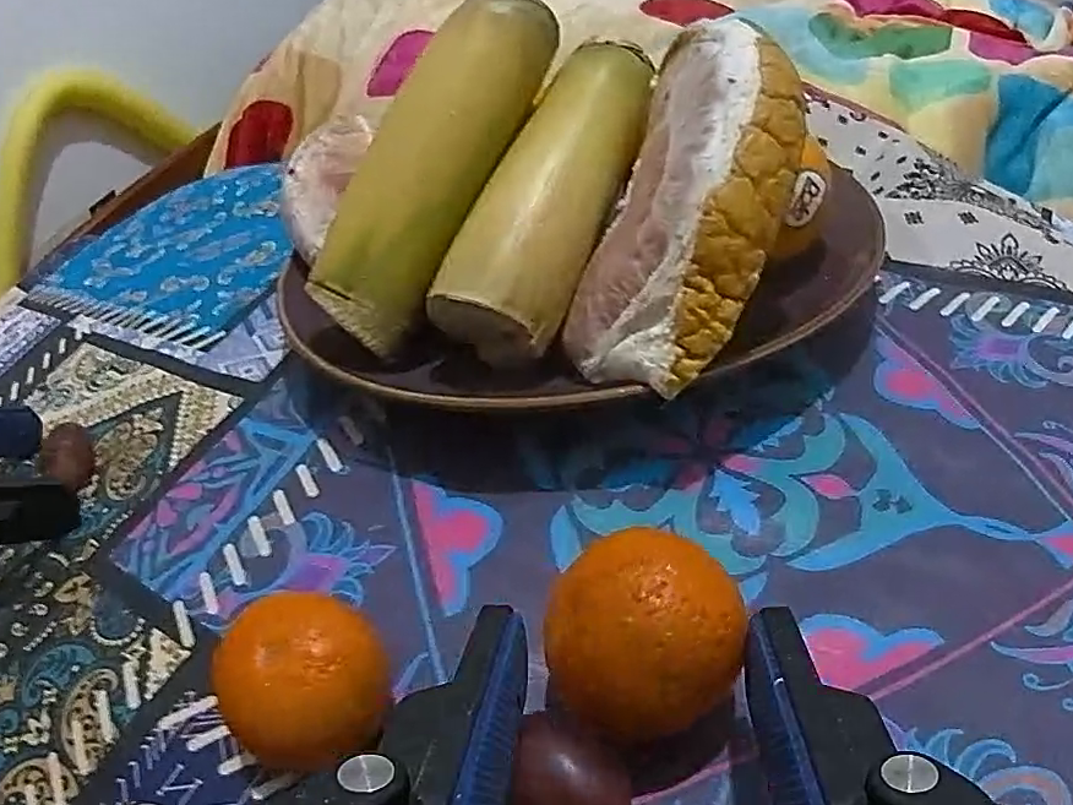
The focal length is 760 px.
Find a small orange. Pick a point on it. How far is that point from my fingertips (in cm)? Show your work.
Where the fingertips would meet: at (633, 658), depth ≈ 12.9 cm
Small orange: at (647, 618), depth ≈ 10.7 cm
Ahead = object depth − fingertip depth = 10.7 − 12.9 = -2.2 cm
Right of the fingertips ≈ 0.2 cm
Down from the fingertips ≈ -1.2 cm
Total distance = √(ahead² + right² + down²) = √((-2.2)² + 0.2² + (-1.2)²) = 2.5 cm
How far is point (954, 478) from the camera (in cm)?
17.0
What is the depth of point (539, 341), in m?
0.180
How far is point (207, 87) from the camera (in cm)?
123.6
